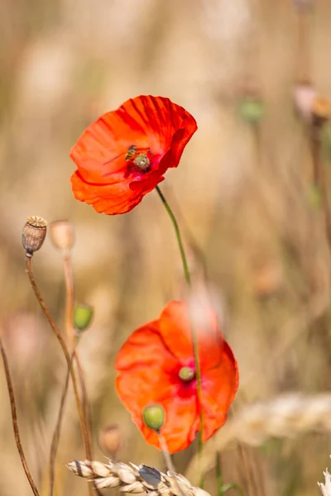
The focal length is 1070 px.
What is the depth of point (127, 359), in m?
0.481
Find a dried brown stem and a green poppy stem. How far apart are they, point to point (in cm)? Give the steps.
Dried brown stem: at (65, 355), depth ≈ 43.8 cm
Green poppy stem: at (194, 330), depth ≈ 43.8 cm
Offset across the image ≈ 5.4 cm
Depth offset = 43.8 − 43.8 = 0.0 cm
Distance = √(offset across the image² + depth offset²) = √(5.4² + 0.0²) = 5.4 cm
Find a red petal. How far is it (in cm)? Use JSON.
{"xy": [218, 392], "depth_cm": 46.4}
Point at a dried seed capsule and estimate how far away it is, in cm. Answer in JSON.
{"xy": [34, 234], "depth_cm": 44.2}
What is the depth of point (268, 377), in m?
0.646
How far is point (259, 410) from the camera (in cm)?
46.9
